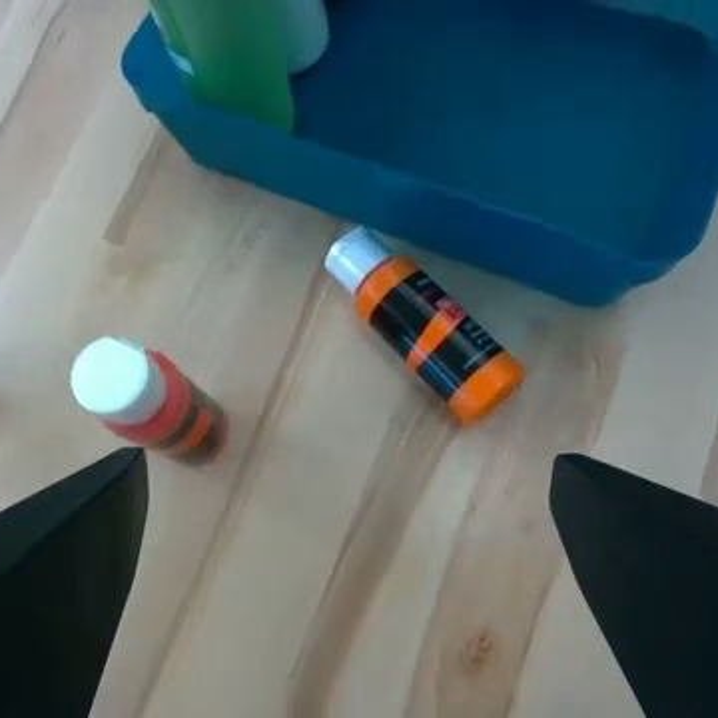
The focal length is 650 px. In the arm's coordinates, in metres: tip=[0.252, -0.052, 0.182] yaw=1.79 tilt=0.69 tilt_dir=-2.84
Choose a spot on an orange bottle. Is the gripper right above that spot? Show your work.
Orange bottle: pixel (461, 361)
Going straight down, the gripper lands at: (347, 547)
Error right in the picture ≈ 0.048 m
Error up in the picture ≈ 0.070 m
Picture right, in the arm's axes = (cos(yaw), sin(yaw)) = (cos(1.79), sin(1.79)) = (-0.217, 0.976)
Picture up, in the arm's axes = (-sin(yaw), cos(yaw)) = (-0.976, -0.217)
Move = error right · picture right + error up · picture up = 0.048 · (-0.217, 0.976) + 0.070 · (-0.976, -0.217) = (-0.079, 0.032) m
Target = tip + move = (0.252, -0.052) + (-0.079, 0.032) = (0.173, -0.020) m
Distance to move = √((-0.079)² + 0.032²) = 0.085 m
Lined up (within 0.02 m)? 0.085 ≥ 0.02, so no
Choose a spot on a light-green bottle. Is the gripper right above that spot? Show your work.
Light-green bottle: pixel (222, 38)
Going straight down, the gripper lands at: (347, 547)
Error right in the picture ≈ -0.046 m
Error up in the picture ≈ 0.193 m
Picture right, in the arm's axes = (cos(yaw), sin(yaw)) = (cos(1.79), sin(1.79)) = (-0.217, 0.976)
Picture up, in the arm's axes = (-sin(yaw), cos(yaw)) = (-0.976, -0.217)
Move = error right · picture right + error up · picture up = -0.046 · (-0.217, 0.976) + 0.193 · (-0.976, -0.217) = (-0.178, -0.087) m
Target = tip + move = (0.252, -0.052) + (-0.178, -0.087) = (0.074, -0.139) m
Distance to move = √((-0.178)² + (-0.087)²) = 0.198 m
Lined up (within 0.02 m)? 0.198 ≥ 0.02, so no
